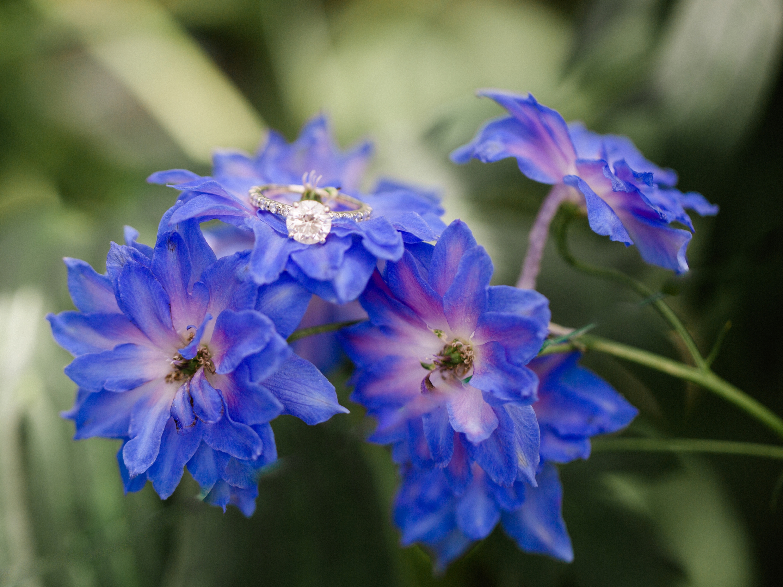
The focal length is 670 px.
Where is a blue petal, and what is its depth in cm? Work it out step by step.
Pixel: (523, 138)
Edges: (481, 127), (575, 153)
Span in the image = √((575 - 481)² + (153 - 127)²) = 98 px
Actual span ≈ 1.8 cm
Distance = focal length × actual span / span in the image = 670 × 1.8 / 98 = 12.3 cm
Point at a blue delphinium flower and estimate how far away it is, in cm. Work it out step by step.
Pixel: (270, 230)
Edges: (151, 177), (433, 238)
Span in the image = √((433 - 151)² + (238 - 177)²) = 289 px
Actual span ≈ 4.6 cm
Distance = focal length × actual span / span in the image = 670 × 4.6 / 289 = 10.7 cm
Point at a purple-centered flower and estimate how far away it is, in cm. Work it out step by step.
Pixel: (187, 362)
Edges: (73, 259), (269, 462)
Span in the image = √((269 - 73)² + (462 - 259)²) = 282 px
Actual span ≈ 4.3 cm
Distance = focal length × actual span / span in the image = 670 × 4.3 / 282 = 10.2 cm
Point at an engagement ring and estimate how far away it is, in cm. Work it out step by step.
Pixel: (308, 208)
Edges: (248, 199), (370, 217)
Span in the image = √((370 - 248)² + (217 - 199)²) = 123 px
Actual span ≈ 2.0 cm
Distance = focal length × actual span / span in the image = 670 × 2.0 / 123 = 10.9 cm
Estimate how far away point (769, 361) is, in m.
0.163
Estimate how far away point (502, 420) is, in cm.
10.1
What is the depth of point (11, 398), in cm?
17.1
